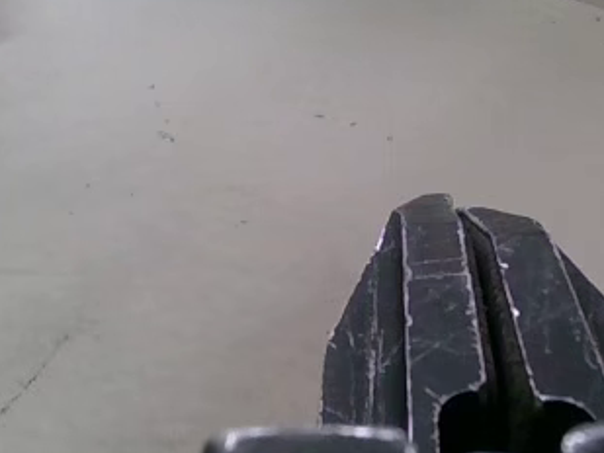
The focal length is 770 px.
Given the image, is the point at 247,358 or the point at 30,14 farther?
the point at 30,14

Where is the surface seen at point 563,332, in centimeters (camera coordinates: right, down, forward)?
(2.4, 1.0, 6.8)

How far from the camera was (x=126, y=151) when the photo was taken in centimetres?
16.9

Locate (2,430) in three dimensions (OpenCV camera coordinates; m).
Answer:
(-0.046, 0.032, 0.129)

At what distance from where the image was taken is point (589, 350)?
0.216 feet

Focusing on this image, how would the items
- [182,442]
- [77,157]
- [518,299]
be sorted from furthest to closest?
[77,157] > [182,442] > [518,299]

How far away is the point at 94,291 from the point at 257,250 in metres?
0.030

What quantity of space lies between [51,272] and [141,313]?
2.1cm

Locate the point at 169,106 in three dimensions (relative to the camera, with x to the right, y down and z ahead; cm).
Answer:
(-2.9, -2.7, 17.8)

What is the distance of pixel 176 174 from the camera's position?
0.534 ft

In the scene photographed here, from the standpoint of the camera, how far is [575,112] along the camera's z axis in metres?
0.162

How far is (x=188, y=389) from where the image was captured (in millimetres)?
130

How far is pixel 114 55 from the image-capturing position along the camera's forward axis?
194 mm

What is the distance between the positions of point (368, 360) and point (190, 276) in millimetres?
79

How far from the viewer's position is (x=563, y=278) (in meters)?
0.074

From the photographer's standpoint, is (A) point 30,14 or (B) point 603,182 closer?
(B) point 603,182

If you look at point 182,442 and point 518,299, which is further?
point 182,442

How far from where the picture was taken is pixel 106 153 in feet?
0.556

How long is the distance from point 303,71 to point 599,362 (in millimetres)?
129

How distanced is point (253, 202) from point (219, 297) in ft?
0.076

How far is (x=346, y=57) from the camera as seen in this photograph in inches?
7.18

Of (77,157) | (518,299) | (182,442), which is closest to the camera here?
(518,299)

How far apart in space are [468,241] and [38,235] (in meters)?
0.101
